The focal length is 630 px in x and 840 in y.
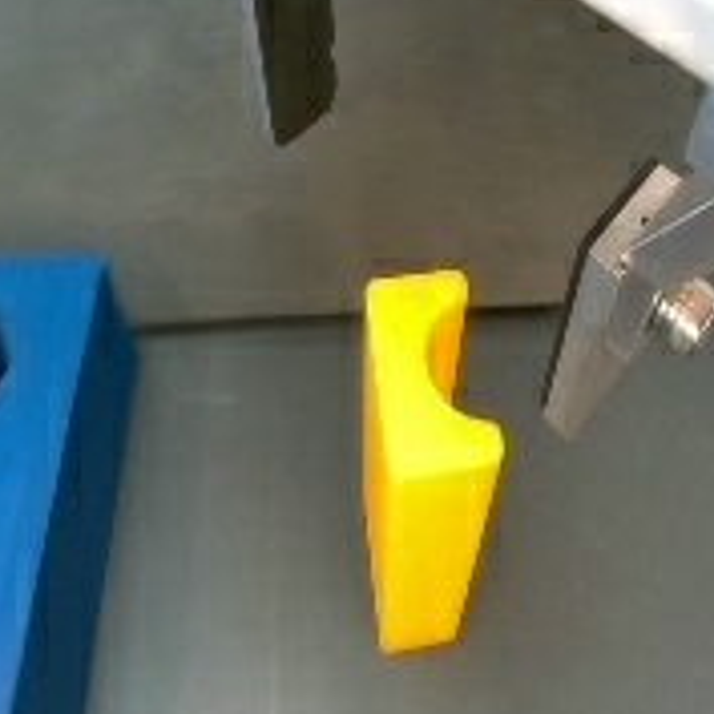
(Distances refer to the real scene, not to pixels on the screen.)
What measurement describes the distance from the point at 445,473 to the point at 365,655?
10.0cm

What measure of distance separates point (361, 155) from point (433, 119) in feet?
0.113

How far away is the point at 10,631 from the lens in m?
0.186

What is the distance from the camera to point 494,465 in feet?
0.502

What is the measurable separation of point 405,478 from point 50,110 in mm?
214

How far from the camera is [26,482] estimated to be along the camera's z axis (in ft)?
0.682

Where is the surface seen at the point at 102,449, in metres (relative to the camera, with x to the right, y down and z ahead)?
(-0.098, 0.027, 0.249)

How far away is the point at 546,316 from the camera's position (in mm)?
300

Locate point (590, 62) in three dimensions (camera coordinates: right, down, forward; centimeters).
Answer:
(10.5, -10.0, 27.6)

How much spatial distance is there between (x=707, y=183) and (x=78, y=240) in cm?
25.9

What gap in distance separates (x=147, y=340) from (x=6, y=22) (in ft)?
0.376

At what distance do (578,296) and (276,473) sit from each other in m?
0.166

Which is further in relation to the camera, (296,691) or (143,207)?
(143,207)

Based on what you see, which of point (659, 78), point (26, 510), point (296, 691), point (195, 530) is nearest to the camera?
point (26, 510)

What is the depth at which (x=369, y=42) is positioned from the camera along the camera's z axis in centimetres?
27.3

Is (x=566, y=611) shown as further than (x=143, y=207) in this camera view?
No

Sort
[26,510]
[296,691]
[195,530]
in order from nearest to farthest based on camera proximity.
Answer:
1. [26,510]
2. [296,691]
3. [195,530]

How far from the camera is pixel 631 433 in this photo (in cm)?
27.0

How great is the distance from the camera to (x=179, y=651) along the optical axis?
23.3cm

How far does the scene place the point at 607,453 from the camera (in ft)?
0.872

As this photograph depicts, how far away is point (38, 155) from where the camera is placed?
0.278 m

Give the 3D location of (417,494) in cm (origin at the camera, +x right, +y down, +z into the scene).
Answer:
(1.5, 2.6, 15.6)
